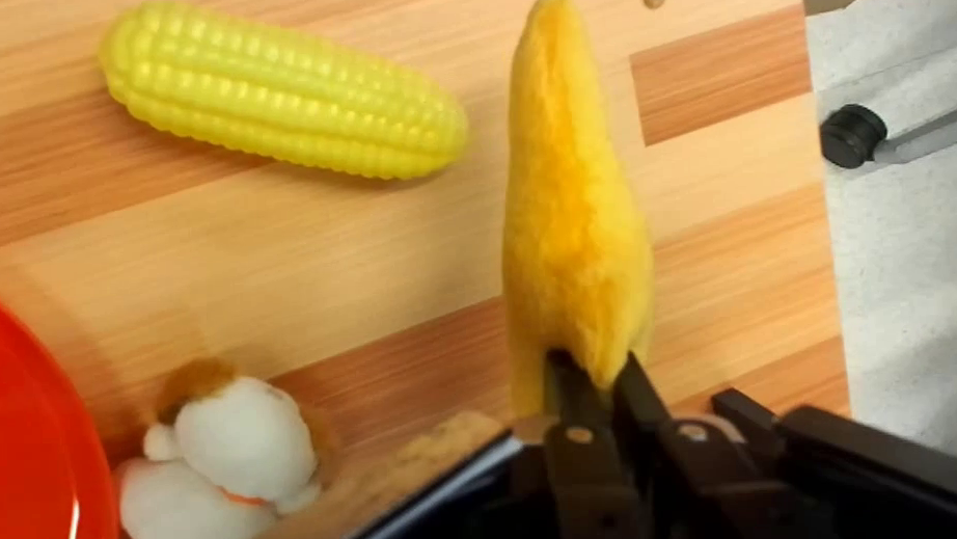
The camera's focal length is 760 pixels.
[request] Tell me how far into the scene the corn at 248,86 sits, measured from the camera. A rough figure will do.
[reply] About 7 in from the camera.
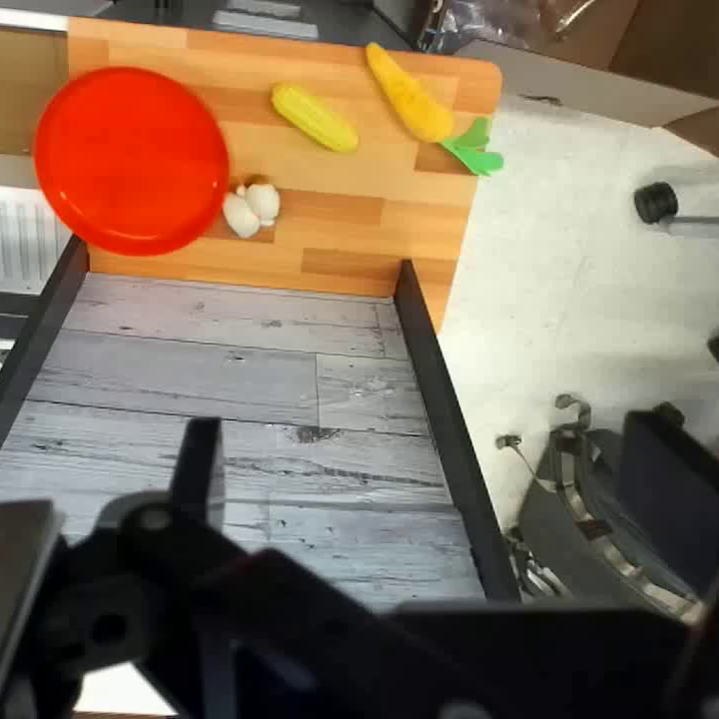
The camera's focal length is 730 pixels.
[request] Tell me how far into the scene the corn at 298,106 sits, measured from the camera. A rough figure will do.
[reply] About 26 in from the camera.
